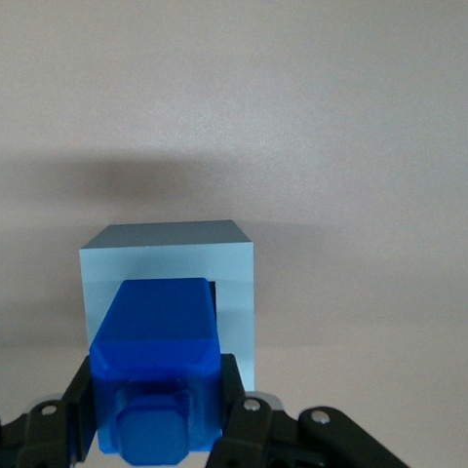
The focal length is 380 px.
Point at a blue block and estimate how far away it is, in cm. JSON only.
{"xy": [155, 355], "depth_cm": 13.0}
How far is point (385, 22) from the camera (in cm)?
25.4
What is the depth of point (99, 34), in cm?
25.2
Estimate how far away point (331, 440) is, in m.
0.089
